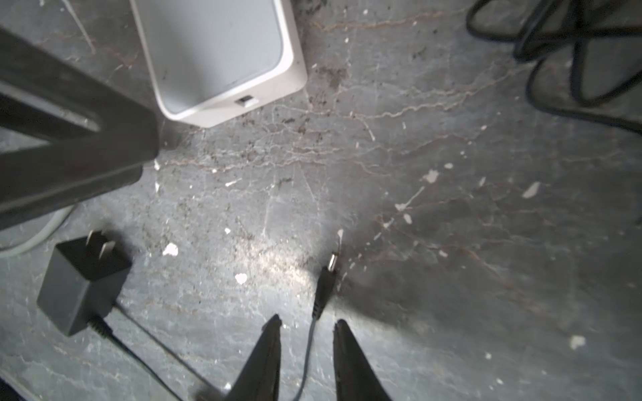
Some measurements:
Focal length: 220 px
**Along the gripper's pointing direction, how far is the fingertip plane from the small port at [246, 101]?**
5.4 centimetres

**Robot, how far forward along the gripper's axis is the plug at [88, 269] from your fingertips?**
4.4 centimetres

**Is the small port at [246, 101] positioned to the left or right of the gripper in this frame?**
left

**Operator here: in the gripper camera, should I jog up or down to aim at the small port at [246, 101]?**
up

